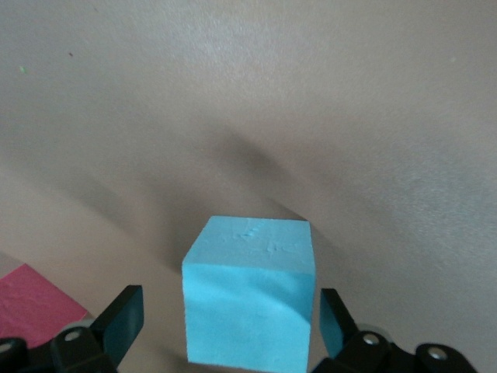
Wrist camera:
Should a stitched panorama frame go on the left or right edge to reveal more space on the side of the gripper opposite the pink block seen at (36,308)?
Right.

Would the light blue block seen at (249,270) need a longer hook than the pink block seen at (36,308) to pull it in to the camera?
No.

If the image is given a quarter turn clockwise, would the pink block seen at (36,308) end up above or below the light blue block seen at (249,270)?
Above.

Using a depth slice that isolates whichever of the pink block seen at (36,308) and the light blue block seen at (249,270) is nearer, would the slice exclude the light blue block seen at (249,270)?
No.

